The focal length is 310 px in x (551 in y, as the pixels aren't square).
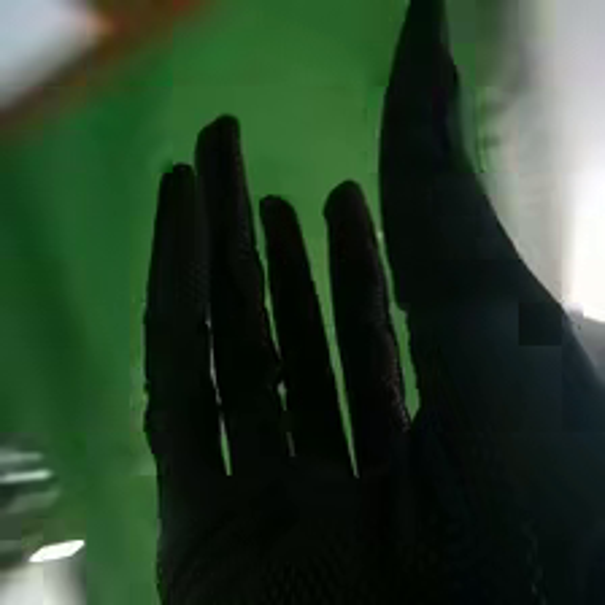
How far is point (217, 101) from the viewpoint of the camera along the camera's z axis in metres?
0.411

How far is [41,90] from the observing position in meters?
0.335

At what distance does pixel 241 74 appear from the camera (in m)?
0.409

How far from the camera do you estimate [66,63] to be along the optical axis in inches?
12.68

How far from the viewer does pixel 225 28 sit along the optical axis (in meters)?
0.382

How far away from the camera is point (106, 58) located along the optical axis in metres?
0.350

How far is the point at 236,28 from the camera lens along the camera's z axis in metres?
0.385
